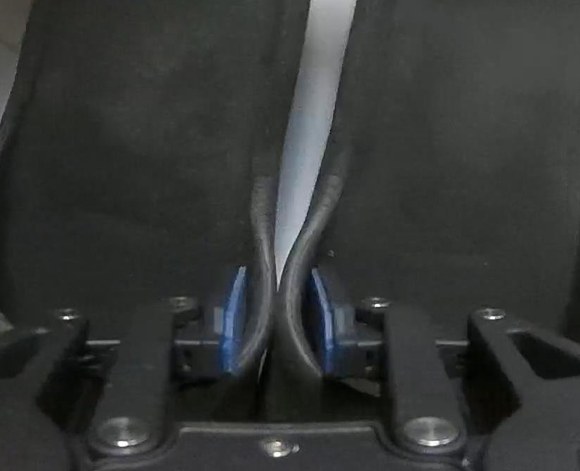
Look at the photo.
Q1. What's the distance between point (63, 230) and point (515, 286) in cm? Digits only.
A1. 14.3

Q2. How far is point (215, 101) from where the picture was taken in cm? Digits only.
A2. 14.5

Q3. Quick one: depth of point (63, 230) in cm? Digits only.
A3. 15.1

